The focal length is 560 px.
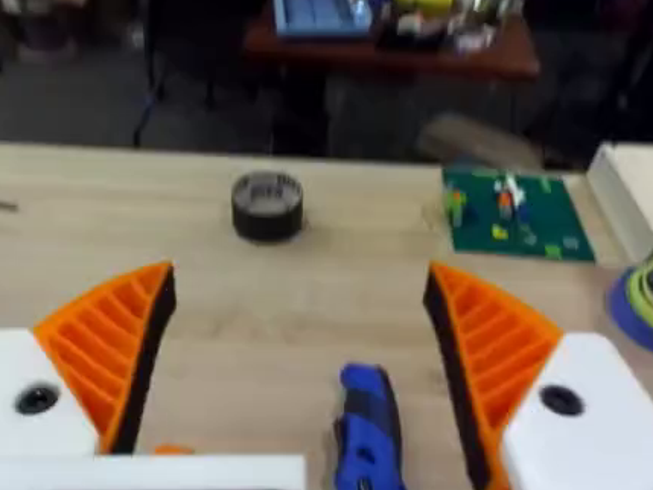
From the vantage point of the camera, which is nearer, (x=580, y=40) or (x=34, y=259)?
(x=34, y=259)

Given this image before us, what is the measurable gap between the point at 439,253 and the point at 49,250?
443 millimetres

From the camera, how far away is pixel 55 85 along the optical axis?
2.502 metres

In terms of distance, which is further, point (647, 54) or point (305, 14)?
point (647, 54)

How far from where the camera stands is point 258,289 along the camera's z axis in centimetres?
59.0

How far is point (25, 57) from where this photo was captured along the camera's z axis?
8.771 ft

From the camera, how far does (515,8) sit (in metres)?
1.432

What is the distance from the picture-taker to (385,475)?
42.3cm

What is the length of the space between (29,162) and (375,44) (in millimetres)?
831

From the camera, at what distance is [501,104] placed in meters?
2.570

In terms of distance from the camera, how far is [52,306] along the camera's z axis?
1.818ft

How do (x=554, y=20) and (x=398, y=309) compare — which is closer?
(x=398, y=309)

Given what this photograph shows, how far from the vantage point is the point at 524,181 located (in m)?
0.740

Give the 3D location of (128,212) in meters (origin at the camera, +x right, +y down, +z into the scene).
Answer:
(-0.242, -0.040, 0.664)

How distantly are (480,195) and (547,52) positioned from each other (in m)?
2.636

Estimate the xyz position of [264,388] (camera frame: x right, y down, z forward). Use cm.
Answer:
(-5.8, 13.2, 50.7)

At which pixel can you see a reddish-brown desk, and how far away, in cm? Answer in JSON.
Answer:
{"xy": [401, 49], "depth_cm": 125.2}

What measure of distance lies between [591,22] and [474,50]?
2.203 m
